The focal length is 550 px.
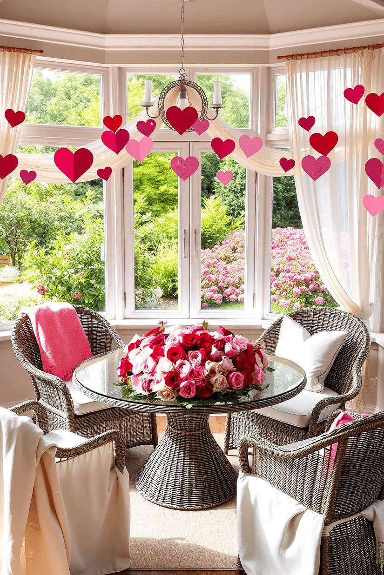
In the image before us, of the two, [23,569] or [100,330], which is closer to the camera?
[23,569]

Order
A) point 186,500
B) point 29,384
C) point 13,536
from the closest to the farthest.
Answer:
1. point 13,536
2. point 186,500
3. point 29,384

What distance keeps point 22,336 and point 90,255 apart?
1106mm

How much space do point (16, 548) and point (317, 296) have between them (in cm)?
294

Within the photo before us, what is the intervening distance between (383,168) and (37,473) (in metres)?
2.91

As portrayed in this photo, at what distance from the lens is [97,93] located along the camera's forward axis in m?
4.16

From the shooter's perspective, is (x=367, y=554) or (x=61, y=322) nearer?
(x=367, y=554)

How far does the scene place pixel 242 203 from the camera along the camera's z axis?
4328 millimetres

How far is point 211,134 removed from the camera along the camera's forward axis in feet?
13.2

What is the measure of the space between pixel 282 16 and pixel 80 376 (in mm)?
2977

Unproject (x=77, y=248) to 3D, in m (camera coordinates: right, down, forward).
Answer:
(-0.88, -0.30, 4.21)

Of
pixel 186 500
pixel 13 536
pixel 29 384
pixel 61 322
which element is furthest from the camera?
pixel 29 384

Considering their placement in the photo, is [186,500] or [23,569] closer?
[23,569]

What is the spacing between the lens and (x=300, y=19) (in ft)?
13.0

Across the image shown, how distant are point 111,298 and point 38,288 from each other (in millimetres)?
577

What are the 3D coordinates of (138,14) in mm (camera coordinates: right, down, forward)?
(-396, -2002, 4009)

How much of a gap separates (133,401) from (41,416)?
1.61ft

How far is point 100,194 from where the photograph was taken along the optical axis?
425 centimetres

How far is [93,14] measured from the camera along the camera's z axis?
3.98 meters

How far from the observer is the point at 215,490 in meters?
2.92

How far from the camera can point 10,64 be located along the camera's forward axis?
367 centimetres

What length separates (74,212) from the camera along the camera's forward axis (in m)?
4.20

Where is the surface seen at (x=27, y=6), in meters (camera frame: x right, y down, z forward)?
(-1.14, -1.95, 3.78)
